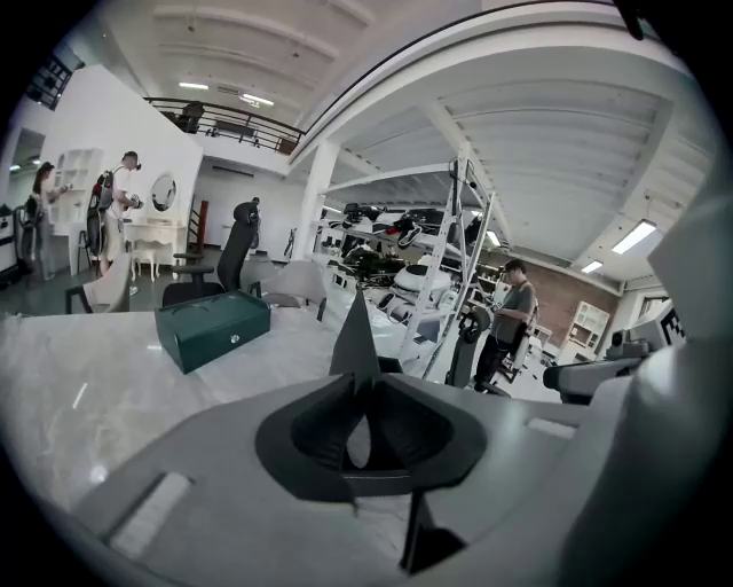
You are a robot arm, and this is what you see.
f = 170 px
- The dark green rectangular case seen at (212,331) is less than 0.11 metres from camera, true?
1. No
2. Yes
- 1.
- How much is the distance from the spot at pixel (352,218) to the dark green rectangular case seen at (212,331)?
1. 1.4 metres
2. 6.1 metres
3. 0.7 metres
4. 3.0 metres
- 1.
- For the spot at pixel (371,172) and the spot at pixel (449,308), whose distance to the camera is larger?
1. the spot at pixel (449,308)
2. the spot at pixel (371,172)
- 2.
